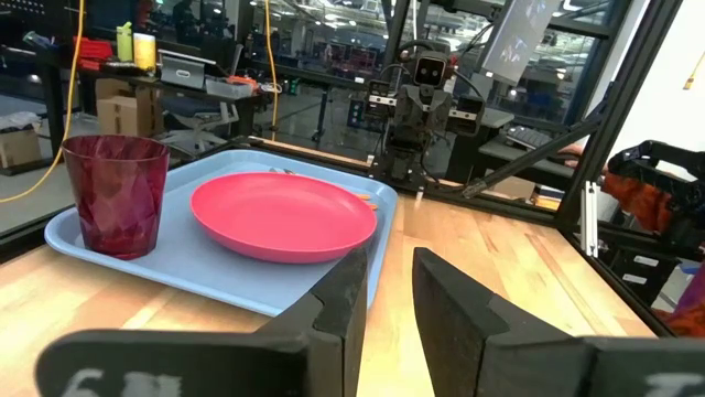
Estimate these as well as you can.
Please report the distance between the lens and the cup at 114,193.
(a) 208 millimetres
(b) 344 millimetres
b
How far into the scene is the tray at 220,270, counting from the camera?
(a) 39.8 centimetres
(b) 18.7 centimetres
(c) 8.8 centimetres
a
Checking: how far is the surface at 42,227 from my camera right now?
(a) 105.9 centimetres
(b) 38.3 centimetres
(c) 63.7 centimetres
b
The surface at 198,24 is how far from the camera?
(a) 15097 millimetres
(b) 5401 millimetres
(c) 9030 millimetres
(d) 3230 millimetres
d
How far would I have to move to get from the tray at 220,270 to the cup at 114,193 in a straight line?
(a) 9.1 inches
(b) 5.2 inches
b
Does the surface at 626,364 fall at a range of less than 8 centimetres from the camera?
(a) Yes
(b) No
a
